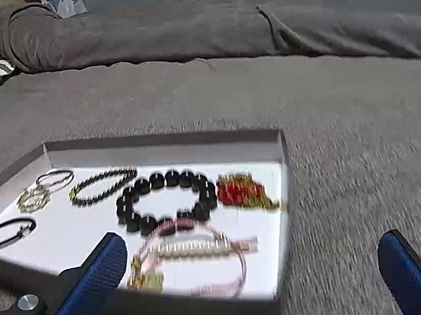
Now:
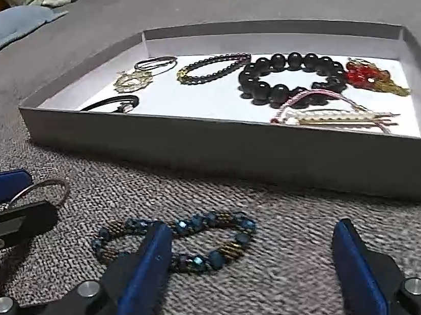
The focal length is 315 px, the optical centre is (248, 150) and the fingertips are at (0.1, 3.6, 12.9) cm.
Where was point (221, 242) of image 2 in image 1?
out of view
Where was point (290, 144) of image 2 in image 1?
[141, 303]
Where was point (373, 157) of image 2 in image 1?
[210, 311]
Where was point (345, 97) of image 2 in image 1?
[208, 225]
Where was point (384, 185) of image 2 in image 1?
out of view
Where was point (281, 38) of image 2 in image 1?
[166, 150]
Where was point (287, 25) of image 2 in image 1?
[172, 137]
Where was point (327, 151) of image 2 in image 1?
[171, 308]
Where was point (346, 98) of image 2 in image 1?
[209, 226]
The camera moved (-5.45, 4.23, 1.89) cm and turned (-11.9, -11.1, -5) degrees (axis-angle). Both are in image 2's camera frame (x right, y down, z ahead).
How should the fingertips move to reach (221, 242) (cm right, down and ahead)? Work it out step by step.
In image 1: out of view, so can't triangulate
Estimated depth ~ 13.0 cm
Right of the camera = (x - centre x) * depth / focal length = (221 - 248) * 13.0 / 315 = -1.1 cm
Down from the camera = (y - centre y) * depth / focal length = (242 - 150) * 13.0 / 315 = 3.8 cm
From the fingertips = (right, down, depth) - fingertips = (-1.1, 3.8, 13.0) - (0.1, 3.6, 12.9) = (-1.2, 0.2, 0.1) cm
Is that point where the fingertips would close? yes
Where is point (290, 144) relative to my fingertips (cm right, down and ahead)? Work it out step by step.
In image 1: (141, 303)
Lens distortion: too large to triangulate
Estimated depth ~ 13.6 cm
Right of the camera = (x - centre x) * depth / focal length = (290 - 248) * 13.6 / 315 = 1.8 cm
Down from the camera = (y - centre y) * depth / focal length = (144 - 150) * 13.6 / 315 = -0.3 cm
From the fingertips = (right, down, depth) - fingertips = (1.8, -0.3, 13.6) - (0.1, 3.6, 12.9) = (1.7, -3.9, 0.7) cm
Is that point where the fingertips would close? no
